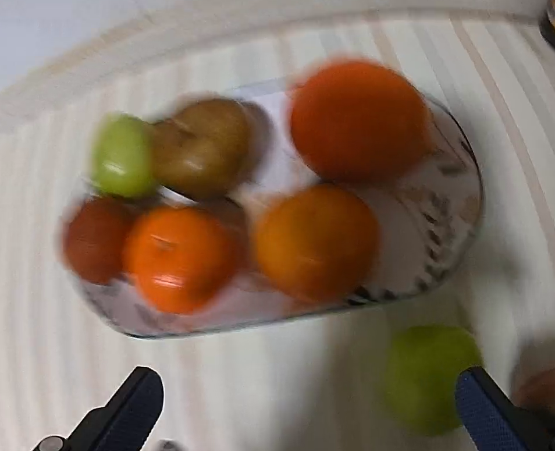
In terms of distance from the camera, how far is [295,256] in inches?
6.45

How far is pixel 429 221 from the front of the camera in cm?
20.4

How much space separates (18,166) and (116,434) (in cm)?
34.9

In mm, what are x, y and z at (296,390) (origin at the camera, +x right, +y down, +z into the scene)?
(10, 97, 195)

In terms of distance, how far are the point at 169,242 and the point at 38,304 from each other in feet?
0.558

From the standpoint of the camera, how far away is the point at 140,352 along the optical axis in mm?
218

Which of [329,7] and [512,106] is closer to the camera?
[512,106]

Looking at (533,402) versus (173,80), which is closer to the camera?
(533,402)

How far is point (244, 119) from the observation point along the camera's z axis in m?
0.200

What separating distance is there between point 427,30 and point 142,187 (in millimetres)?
273

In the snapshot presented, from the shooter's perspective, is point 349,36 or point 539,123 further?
point 349,36

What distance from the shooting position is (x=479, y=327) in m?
0.188

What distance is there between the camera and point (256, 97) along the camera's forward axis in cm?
24.5

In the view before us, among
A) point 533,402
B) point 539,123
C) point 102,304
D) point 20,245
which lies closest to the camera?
point 533,402

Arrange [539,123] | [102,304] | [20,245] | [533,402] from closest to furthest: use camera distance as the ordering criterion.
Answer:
[533,402]
[102,304]
[539,123]
[20,245]

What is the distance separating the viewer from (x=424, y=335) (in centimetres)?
15.7

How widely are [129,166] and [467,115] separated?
240 millimetres

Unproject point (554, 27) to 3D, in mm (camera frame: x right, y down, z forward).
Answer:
(262, -209, 232)

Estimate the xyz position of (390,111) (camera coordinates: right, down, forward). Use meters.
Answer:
(0.054, -0.057, 0.161)

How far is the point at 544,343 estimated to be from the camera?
175mm

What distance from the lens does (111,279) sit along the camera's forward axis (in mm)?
198

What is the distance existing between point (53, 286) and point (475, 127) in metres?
0.352

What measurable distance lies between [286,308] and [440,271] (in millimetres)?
87
